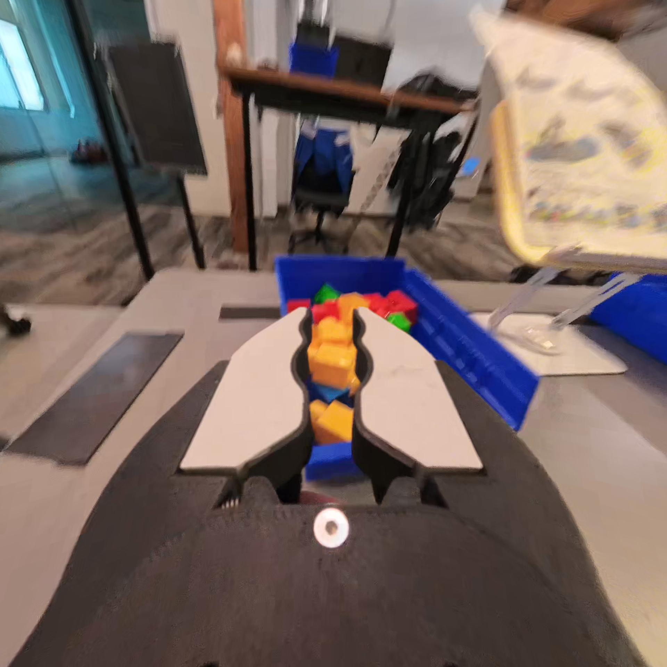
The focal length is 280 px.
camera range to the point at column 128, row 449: 25.7 cm.
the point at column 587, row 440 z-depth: 32.4 cm.
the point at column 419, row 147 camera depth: 174.3 cm.
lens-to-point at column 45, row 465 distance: 23.8 cm.
